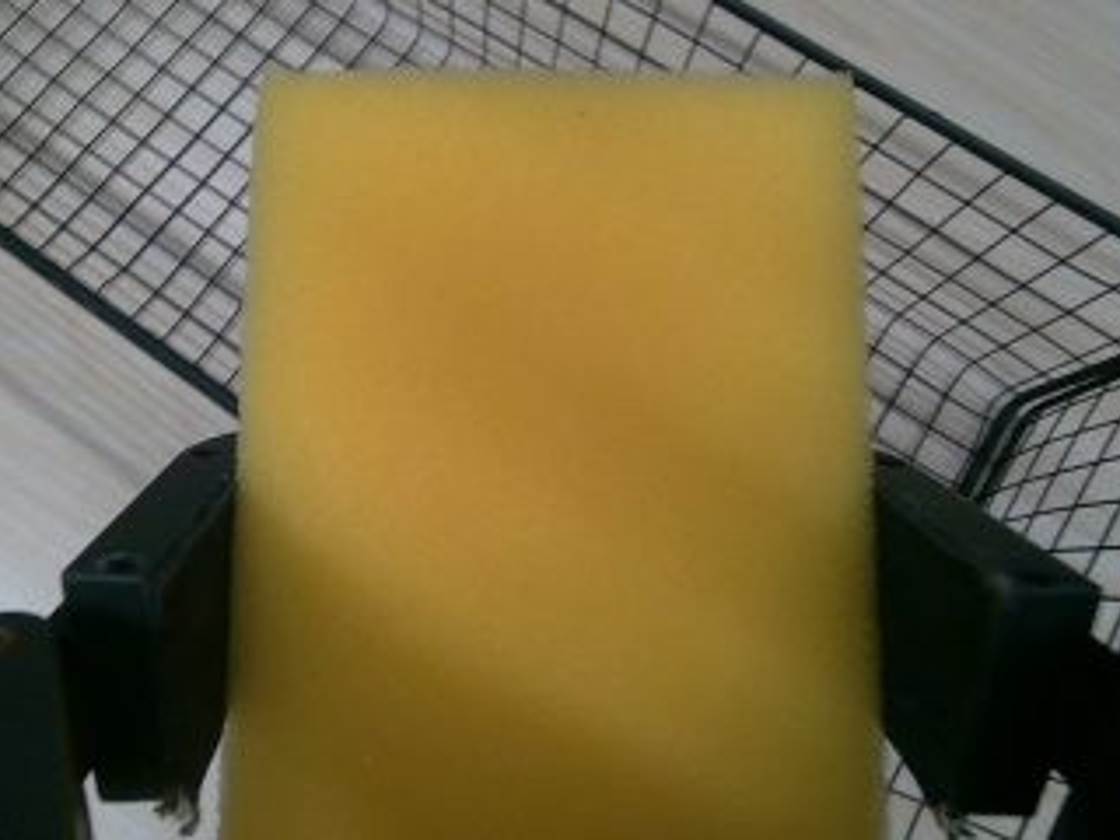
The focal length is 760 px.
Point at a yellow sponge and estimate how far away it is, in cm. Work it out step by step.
Location: (554, 635)
Edge pixels: (243, 456), (866, 456)
Apparent size = 866 - 243 = 623 px
Real size ~ 6.4 cm
Distance = focal length * real size / apparent size = 760 * 6.4 / 623 = 7.8 cm
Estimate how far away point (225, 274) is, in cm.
24.0
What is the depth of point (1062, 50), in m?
0.264
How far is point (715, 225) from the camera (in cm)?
7.9
